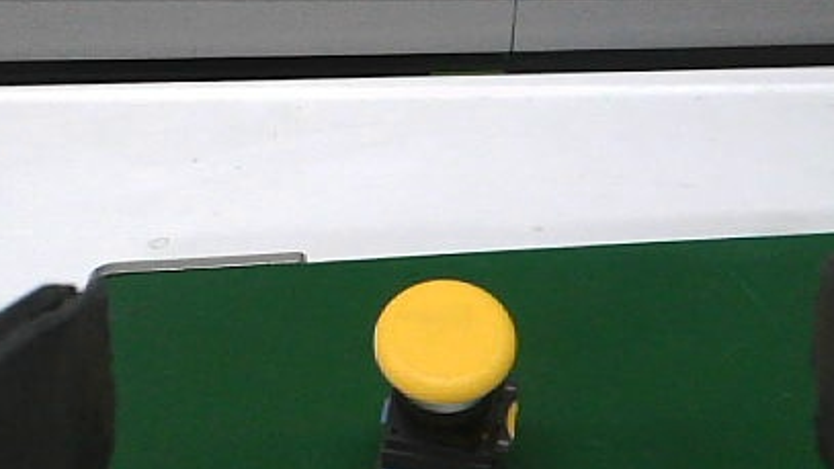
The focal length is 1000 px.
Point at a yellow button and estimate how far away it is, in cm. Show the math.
Pixel: (443, 340)
Endpoints: (376, 342), (515, 342)
Apparent span = 515 − 376 = 139 px
Actual span ≈ 3.5 cm
Distance from the camera = focal length × actual span ÷ apparent span = 1000 × 3.5 ÷ 139 = 25.2 cm
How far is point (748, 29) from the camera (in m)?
0.57
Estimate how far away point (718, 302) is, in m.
0.37
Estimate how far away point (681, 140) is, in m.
0.54
